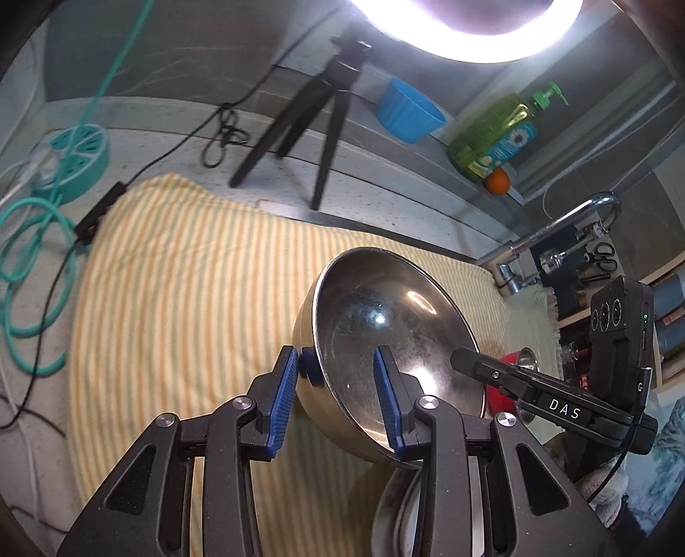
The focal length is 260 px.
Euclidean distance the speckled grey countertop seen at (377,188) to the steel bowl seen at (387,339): 31.1 cm
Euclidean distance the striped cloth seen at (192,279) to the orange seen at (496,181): 58.5 cm
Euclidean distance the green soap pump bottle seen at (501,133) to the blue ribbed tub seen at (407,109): 18.8 cm
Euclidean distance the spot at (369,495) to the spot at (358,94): 54.3 cm
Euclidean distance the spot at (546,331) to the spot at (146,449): 73.9 cm
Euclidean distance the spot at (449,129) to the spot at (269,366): 53.9 cm
